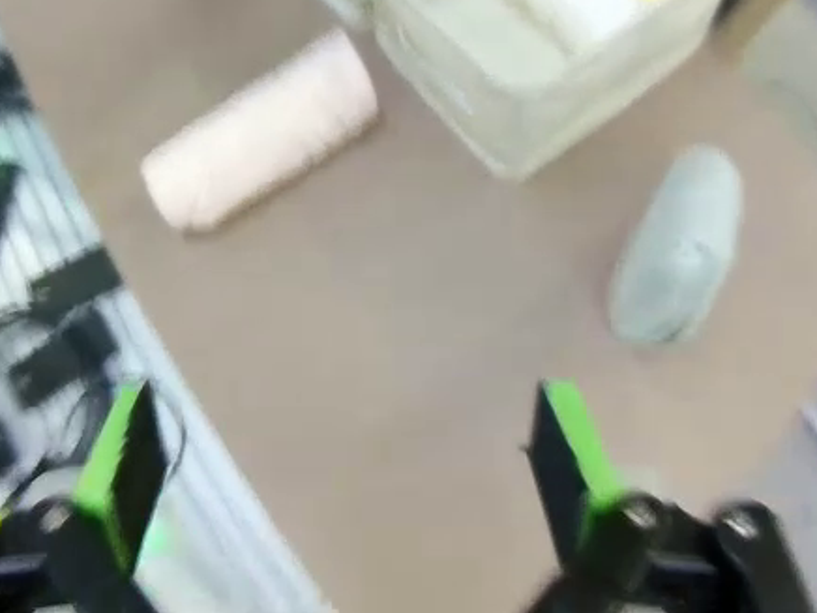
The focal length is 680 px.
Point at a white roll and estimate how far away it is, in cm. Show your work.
Pixel: (280, 126)
Edge pixels: (156, 207), (365, 69)
Span in pixels = √((365 − 156)² + (207 − 69)²) = 250 px
Real span ≈ 21.2 cm
Distance = focal length × real span ÷ span in pixels = 680 × 21.2 ÷ 250 = 57.7 cm
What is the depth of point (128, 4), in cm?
73.8
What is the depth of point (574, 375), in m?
0.52
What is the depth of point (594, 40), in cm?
55.8
